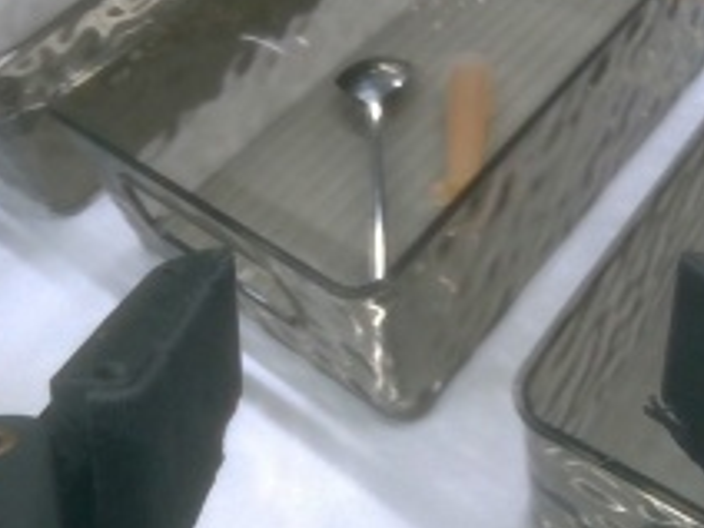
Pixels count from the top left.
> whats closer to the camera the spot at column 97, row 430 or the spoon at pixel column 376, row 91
Should be the spot at column 97, row 430.
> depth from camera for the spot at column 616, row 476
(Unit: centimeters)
Looks like 13.7 cm.
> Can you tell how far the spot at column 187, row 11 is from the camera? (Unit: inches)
It's 11.0 in away.
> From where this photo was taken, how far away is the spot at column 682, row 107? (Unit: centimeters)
Roughly 29.5 cm from the viewpoint.
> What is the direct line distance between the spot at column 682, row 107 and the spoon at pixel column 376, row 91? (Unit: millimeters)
Estimated: 131 mm.
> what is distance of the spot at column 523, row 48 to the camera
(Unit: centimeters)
The depth is 33.7 cm.
